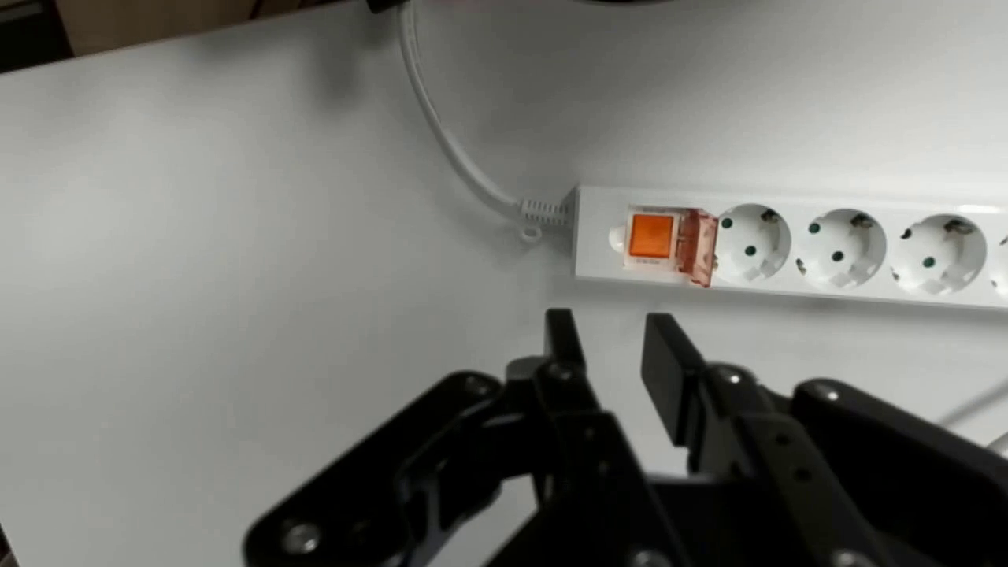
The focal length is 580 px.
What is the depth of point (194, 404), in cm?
41.5
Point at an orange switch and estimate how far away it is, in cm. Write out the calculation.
Location: (652, 227)
Endpoints: (649, 256), (652, 215)
Span in the image = √((652 − 649)² + (256 − 215)²) = 41 px
Actual span ≈ 2.2 cm
Depth = focal length × actual span ÷ span in the image = 580 × 2.2 ÷ 41 = 31.1 cm
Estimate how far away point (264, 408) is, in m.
0.41
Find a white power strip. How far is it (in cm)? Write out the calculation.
Location: (845, 246)
Endpoints: (789, 293), (795, 196)
Span in the image = √((795 − 789)² + (293 − 196)²) = 97 px
Actual span ≈ 4.8 cm
Depth = focal length × actual span ÷ span in the image = 580 × 4.8 ÷ 97 = 28.7 cm
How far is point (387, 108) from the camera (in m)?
0.33
